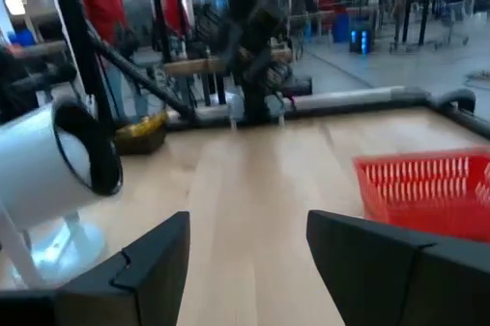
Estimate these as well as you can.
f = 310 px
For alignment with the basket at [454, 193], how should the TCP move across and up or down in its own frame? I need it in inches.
To line the gripper up with the basket at [454, 193] in its own frame, it should move 10.5 inches to the right and 3.9 inches down.
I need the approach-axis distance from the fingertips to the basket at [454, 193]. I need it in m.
0.244 meters.
